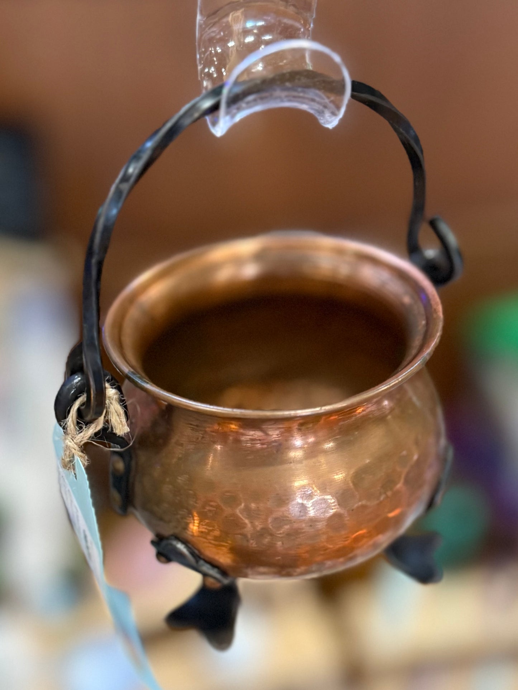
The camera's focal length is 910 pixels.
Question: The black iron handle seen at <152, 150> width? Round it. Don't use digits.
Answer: nine centimetres

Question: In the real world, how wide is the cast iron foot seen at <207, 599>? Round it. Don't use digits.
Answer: three centimetres

